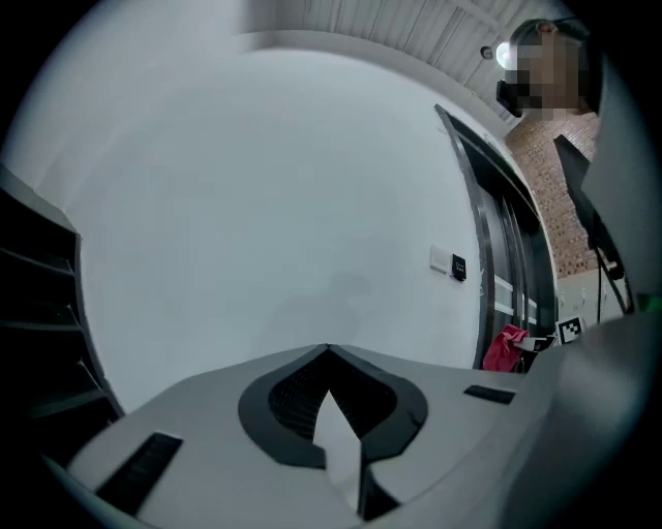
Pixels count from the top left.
Estimate the distance that separates pixel (474, 216) and pixel (455, 341). [cm] Return JSON. -> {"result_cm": 58.6}
How much distance separates the camera from pixel (345, 325), in cm? Return JSON. -> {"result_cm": 37.7}
I want the one farther from the camera, pixel (269, 240) or pixel (437, 222). Return JSON. -> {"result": "pixel (437, 222)"}
Say the depth of pixel (474, 216). [cm] Return JSON. -> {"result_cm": 58.9}
